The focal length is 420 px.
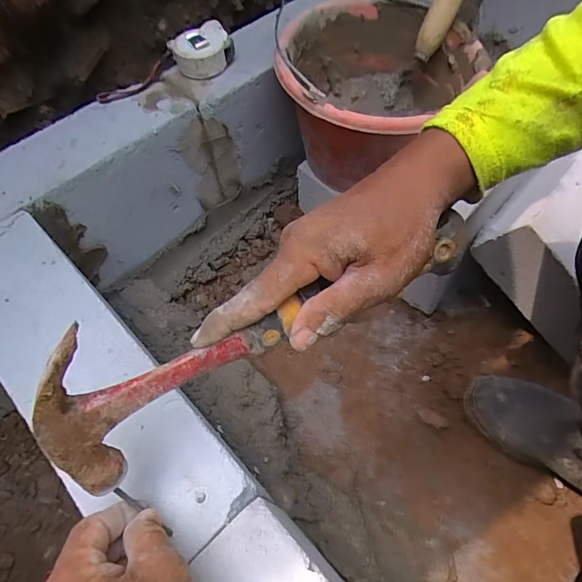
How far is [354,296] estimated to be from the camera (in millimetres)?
226

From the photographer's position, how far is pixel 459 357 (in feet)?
1.95

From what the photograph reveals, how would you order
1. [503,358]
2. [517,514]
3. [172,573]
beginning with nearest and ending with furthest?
[172,573] < [517,514] < [503,358]

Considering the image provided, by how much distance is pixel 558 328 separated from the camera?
524 mm

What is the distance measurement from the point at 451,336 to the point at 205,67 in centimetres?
49.4

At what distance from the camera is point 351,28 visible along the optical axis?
22.56 inches

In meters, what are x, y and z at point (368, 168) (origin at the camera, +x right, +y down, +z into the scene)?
(0.098, -0.156, 0.533)

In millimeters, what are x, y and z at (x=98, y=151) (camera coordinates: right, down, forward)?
(-216, -156, 471)

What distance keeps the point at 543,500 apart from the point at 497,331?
223mm

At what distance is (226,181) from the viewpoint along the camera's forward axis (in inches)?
24.59

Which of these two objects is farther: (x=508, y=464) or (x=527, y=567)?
(x=508, y=464)

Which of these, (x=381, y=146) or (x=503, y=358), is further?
(x=503, y=358)

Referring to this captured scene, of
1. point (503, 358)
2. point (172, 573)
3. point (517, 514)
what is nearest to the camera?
point (172, 573)

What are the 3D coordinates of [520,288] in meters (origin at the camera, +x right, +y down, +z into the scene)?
(0.287, -0.003, 0.524)

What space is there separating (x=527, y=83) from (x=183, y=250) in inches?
19.47

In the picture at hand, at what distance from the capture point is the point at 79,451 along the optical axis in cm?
23.0

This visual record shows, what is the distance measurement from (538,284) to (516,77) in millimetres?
328

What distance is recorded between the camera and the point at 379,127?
439 millimetres

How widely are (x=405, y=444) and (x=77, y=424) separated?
423 mm

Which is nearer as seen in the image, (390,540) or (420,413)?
(390,540)

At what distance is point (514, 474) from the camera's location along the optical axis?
1.634 ft

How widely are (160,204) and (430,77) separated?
0.41 metres

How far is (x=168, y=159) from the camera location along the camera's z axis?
0.52 m
